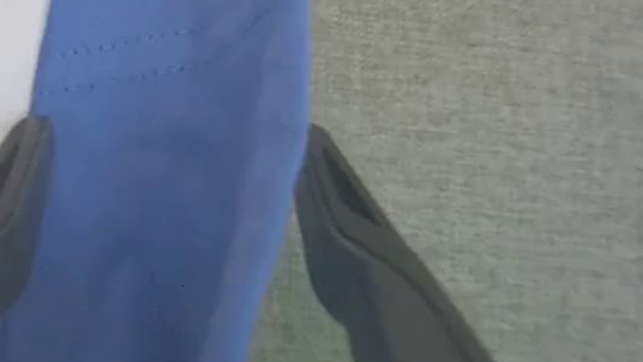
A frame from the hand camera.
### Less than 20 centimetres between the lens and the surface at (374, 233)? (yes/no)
Yes.

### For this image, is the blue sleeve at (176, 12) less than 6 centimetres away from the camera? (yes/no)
No.

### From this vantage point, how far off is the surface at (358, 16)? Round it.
12 centimetres.

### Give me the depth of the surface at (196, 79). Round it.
10 centimetres.

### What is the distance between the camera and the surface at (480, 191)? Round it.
13 centimetres.

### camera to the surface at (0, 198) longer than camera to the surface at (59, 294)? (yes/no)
No.

